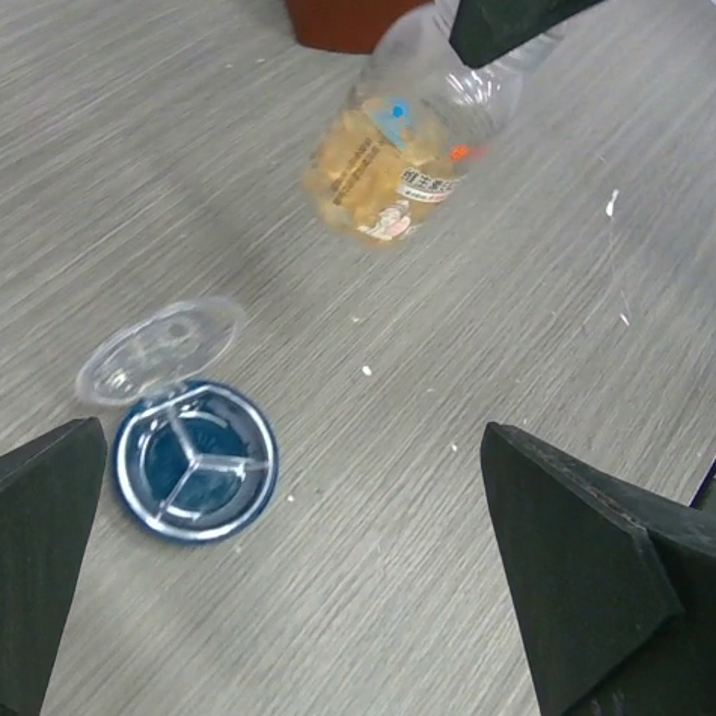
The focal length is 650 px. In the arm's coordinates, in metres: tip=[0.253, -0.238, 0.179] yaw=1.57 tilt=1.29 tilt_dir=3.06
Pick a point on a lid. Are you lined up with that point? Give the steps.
Lid: pixel (172, 345)
Spot straight below the gripper: (204, 530)
Offset right in the picture ≈ -0.019 m
Offset up in the picture ≈ 0.087 m
Picture right, in the arm's axes = (cos(yaw), sin(yaw)) = (cos(1.57), sin(1.57)) = (0.001, 1.000)
Picture up, in the arm's axes = (-sin(yaw), cos(yaw)) = (-1.000, 0.001)
Move = offset right · picture right + offset up · picture up = -0.019 · (0.001, 1.000) + 0.087 · (-1.000, 0.001) = (-0.087, -0.019) m
New position = tip + move = (0.253, -0.238) + (-0.087, -0.019) = (0.166, -0.257) m
Distance to move = √((-0.087)² + (-0.019)²) = 0.089 m
Lined up (within 0.02 m)? 0.089 ≥ 0.02, so no
